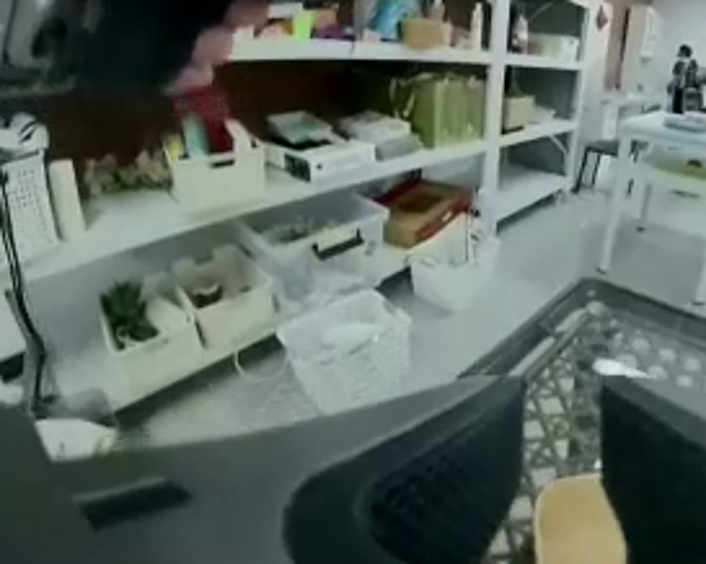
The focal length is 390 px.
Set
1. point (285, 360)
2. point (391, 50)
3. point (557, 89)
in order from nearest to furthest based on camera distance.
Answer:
point (391, 50) → point (285, 360) → point (557, 89)

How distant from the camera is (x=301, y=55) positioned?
109.1 centimetres

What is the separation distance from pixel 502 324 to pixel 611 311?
1.077 meters

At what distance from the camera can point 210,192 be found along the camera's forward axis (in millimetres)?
1095

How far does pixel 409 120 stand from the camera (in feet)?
5.152

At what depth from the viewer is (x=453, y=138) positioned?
1610 millimetres

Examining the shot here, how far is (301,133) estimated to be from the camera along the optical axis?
1.361 metres

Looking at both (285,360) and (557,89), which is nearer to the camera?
(285,360)

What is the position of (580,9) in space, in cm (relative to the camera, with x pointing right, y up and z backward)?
(132.2, 178.1, -182.2)

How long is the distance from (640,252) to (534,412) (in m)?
1.970

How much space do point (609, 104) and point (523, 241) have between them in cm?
189.3

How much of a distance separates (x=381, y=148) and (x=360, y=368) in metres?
0.761

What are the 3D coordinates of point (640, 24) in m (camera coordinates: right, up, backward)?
(3.254, 3.172, -3.166)

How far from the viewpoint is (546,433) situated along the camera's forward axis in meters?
0.385

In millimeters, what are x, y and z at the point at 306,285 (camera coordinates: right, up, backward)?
(-148, -13, -1370)

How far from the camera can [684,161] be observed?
4.071ft

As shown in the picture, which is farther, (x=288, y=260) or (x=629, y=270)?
(x=629, y=270)

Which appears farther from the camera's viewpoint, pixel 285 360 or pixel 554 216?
pixel 554 216

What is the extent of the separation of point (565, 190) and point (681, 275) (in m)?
1.101

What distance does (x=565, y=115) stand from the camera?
7.232ft

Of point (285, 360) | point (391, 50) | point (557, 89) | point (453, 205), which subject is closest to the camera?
point (391, 50)

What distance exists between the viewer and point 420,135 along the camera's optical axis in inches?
61.75

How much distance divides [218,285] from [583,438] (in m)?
1.344
